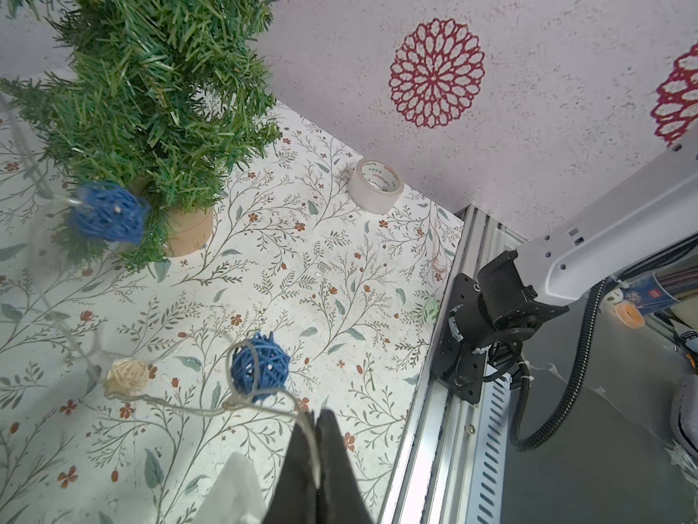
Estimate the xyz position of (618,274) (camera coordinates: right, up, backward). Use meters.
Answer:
(0.266, -0.012, -0.317)

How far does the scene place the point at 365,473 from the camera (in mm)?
324

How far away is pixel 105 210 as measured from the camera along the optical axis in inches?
8.87

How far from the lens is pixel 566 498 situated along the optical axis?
396 mm

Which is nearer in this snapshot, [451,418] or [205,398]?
[205,398]

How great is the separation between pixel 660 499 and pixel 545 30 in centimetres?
64.9

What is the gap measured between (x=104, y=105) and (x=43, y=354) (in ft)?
0.795

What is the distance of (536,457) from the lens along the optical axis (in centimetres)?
41.0

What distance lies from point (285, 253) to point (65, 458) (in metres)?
0.303

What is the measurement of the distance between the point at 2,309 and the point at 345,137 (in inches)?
25.68

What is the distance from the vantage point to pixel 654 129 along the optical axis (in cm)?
50.2

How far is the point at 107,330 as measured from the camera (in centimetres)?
29.7

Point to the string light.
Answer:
(107,212)

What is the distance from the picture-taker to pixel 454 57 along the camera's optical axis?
1.771ft

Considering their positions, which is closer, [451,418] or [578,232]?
[578,232]

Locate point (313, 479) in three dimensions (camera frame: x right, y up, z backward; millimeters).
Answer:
(-8, -45, -65)

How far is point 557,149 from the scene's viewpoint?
0.567 meters

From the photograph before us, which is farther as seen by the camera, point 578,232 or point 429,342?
point 429,342
